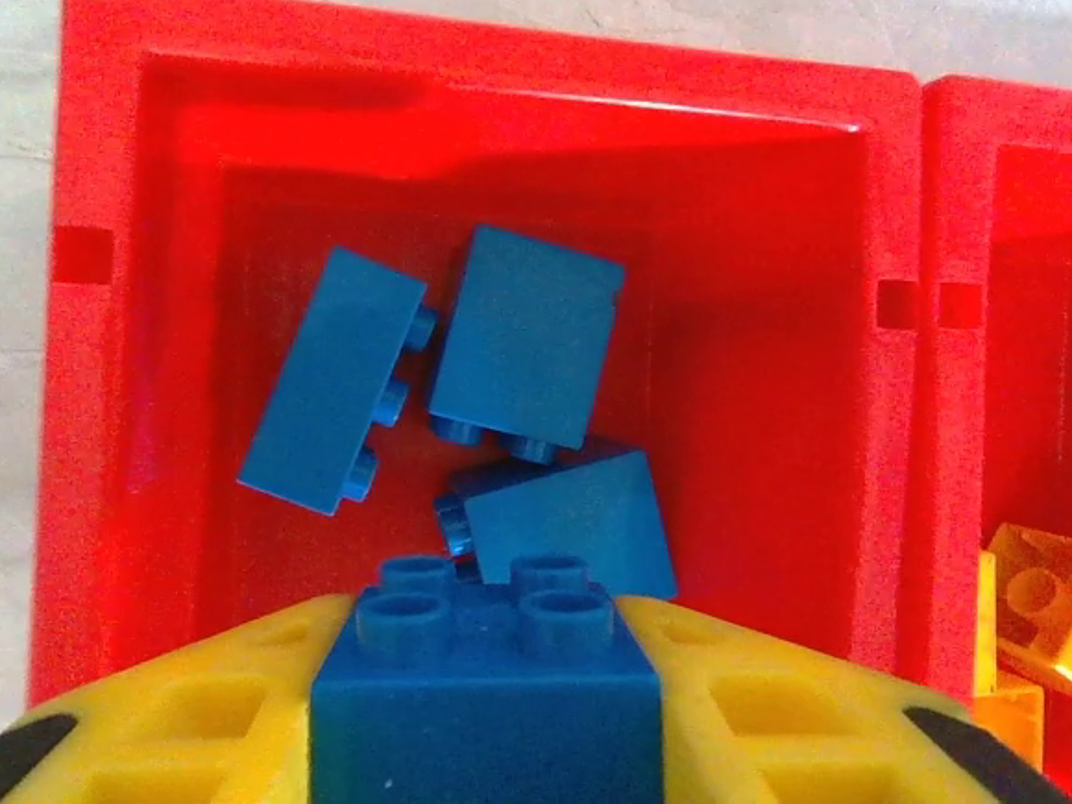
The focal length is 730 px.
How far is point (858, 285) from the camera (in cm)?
10.8
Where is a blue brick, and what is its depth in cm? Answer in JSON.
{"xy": [462, 692], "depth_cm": 6.5}
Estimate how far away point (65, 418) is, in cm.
8.7
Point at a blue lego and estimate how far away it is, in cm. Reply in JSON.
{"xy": [311, 461], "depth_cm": 13.6}
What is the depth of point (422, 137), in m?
0.118
